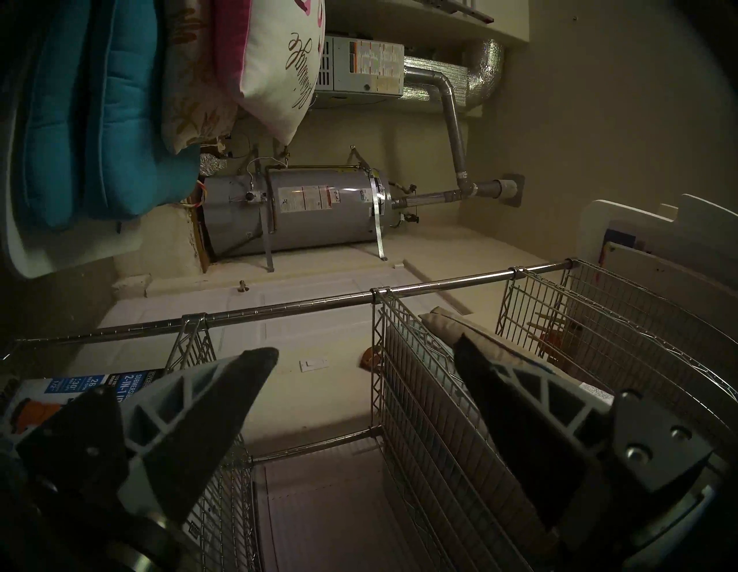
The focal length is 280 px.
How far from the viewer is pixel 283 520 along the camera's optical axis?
0.648 metres

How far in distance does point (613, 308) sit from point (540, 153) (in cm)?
192.5

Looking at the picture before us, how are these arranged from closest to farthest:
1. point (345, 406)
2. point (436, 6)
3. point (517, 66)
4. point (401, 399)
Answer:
point (401, 399)
point (345, 406)
point (436, 6)
point (517, 66)

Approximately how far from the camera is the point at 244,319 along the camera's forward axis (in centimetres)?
49.6

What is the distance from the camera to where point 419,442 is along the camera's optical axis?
1.653ft

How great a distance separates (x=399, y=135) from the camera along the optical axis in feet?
8.448

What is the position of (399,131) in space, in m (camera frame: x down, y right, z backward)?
(-1.399, 0.322, -2.561)

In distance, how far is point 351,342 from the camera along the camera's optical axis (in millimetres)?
1238

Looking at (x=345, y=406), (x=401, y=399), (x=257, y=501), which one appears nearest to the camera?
(x=401, y=399)

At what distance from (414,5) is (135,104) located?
2.119m

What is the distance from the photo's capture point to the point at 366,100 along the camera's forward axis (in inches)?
77.14

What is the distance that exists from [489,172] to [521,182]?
0.410 m

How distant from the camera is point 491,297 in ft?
5.309

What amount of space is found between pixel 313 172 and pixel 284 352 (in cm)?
148.2

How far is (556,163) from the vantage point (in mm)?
1945

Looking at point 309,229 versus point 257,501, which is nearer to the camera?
point 257,501

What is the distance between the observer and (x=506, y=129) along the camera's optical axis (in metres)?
2.340

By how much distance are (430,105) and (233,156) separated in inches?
64.51

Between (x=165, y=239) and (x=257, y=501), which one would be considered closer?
(x=257, y=501)

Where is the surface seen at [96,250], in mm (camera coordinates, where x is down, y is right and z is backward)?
(-52, -504, -442)

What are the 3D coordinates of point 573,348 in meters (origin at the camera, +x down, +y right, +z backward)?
(0.214, 0.644, -0.793)

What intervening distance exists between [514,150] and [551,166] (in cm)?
42.4

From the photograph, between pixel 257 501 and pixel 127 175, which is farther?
pixel 257 501
